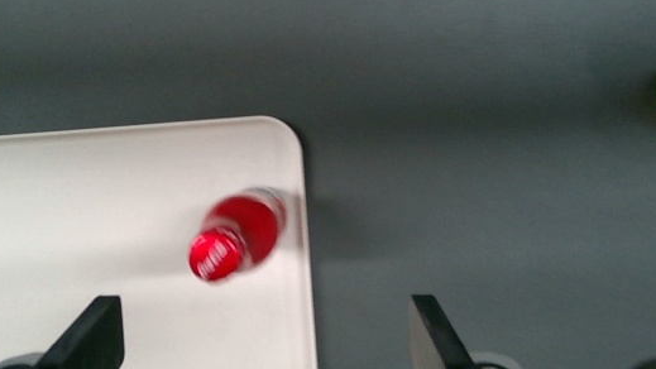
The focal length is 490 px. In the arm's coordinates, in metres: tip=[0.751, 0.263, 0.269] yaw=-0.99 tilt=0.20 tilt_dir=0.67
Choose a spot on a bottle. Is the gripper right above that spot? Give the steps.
Bottle: at (242, 228)
Going straight down, the gripper lands at: (289, 219)
Gap right in the image: about -0.022 m
Gap up in the image: about 0.011 m
Image right, in the arm's axes = (cos(yaw), sin(yaw)) = (cos(-0.99), sin(-0.99)) = (0.549, -0.836)
Image up, in the arm's axes = (-sin(yaw), cos(yaw)) = (0.836, 0.549)
Move = gap right * image right + gap up * image up = -0.022 * (0.549, -0.836) + 0.011 * (0.836, 0.549) = (-0.003, 0.024) m
Goal = tip + move = (0.751, 0.263) + (-0.003, 0.024) = (0.748, 0.287) m
Length of the move = sqrt((-0.003)^2 + 0.024^2) = 0.024 m
Lined up (within 0.02 m)? 0.024 >= 0.02, so no
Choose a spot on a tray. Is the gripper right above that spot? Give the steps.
Tray: at (9, 230)
Going straight down, the gripper lands at: (289, 219)
Gap right in the image: about -0.252 m
Gap up in the image: about -0.006 m
Image right, in the arm's axes = (cos(yaw), sin(yaw)) = (cos(-0.99), sin(-0.99)) = (0.549, -0.836)
Image up, in the arm's axes = (-sin(yaw), cos(yaw)) = (0.836, 0.549)
Move = gap right * image right + gap up * image up = -0.252 * (0.549, -0.836) + (-0.006) * (0.836, 0.549) = (-0.143, 0.207) m
Goal = tip + move = (0.751, 0.263) + (-0.143, 0.207) = (0.608, 0.470) m
Length of the move = sqrt((-0.143)^2 + 0.207^2) = 0.252 m
Lined up (within 0.02 m)? 0.252 >= 0.02, so no
